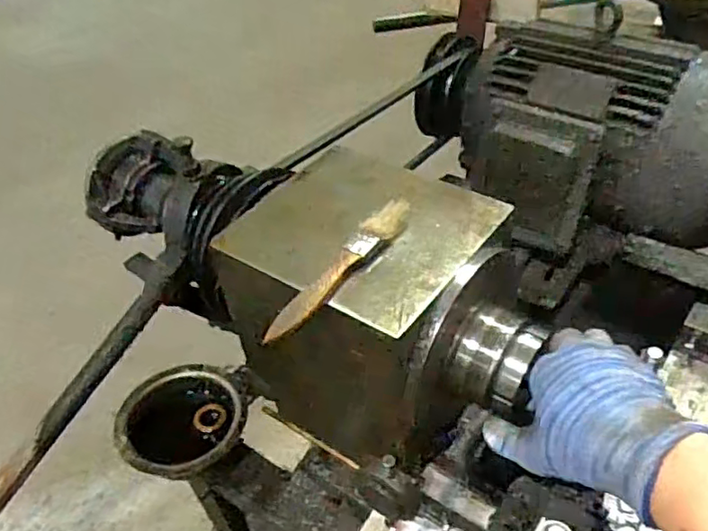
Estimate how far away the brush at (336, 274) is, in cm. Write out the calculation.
Opposite edges: (261, 343), (409, 204)
True size across the view ≈ 13.7 cm
Apparent size = √((409 − 261)² + (343 − 204)²) = 203 px
Focal length ≈ 630 px
Depth = focal length × true size / apparent size = 630 × 13.7 / 203 = 42.5 cm
